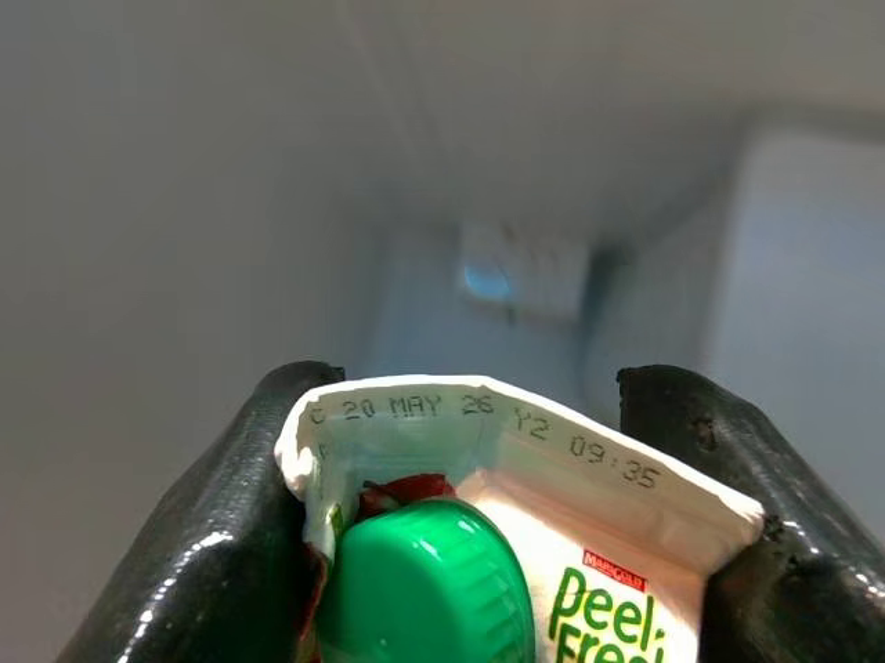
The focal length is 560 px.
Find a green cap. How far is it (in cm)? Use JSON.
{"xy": [425, 587], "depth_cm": 6.0}
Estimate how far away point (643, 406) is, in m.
0.086
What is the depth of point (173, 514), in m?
0.059
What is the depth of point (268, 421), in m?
0.068
